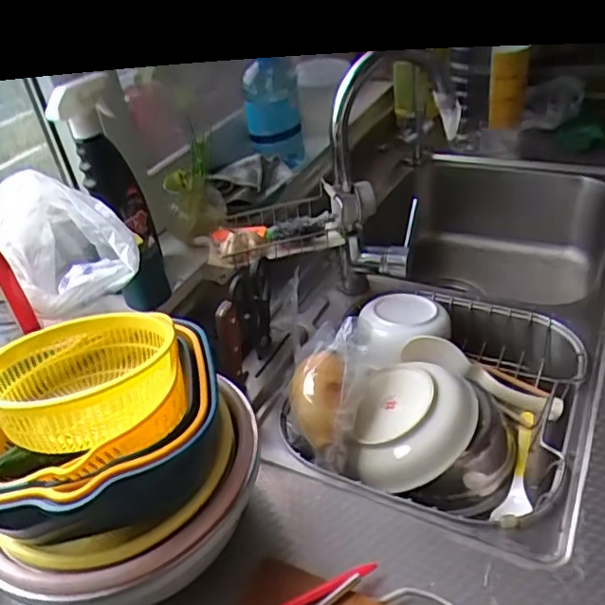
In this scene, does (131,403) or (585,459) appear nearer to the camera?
(131,403)

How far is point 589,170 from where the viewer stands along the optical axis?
1134mm

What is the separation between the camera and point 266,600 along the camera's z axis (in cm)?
49.5

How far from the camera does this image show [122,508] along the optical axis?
1.544 ft

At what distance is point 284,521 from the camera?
0.575 m

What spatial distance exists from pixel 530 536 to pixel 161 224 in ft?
2.004

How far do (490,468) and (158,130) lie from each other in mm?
786

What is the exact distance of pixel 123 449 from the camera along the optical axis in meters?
0.430

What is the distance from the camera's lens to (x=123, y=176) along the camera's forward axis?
75.7cm

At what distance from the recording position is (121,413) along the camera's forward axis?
0.503 m

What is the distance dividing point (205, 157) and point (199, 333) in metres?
0.357

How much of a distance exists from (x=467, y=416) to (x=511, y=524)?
0.124 meters

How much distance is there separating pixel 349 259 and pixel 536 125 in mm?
670

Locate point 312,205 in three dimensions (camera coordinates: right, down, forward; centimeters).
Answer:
(1.5, -14.5, 87.1)

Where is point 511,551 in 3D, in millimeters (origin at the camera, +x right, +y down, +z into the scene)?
(190, 226, 531)

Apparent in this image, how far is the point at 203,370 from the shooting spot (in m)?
0.494

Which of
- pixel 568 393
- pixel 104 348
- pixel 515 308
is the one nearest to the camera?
pixel 104 348

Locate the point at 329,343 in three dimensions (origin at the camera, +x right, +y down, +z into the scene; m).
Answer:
(0.032, 0.049, 0.690)

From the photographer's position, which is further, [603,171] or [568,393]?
[603,171]

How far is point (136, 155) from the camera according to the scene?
78.5cm

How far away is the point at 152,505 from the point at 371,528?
20.8cm

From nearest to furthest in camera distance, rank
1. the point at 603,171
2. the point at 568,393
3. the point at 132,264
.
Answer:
the point at 132,264 < the point at 568,393 < the point at 603,171

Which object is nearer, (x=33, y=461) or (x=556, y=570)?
(x=33, y=461)
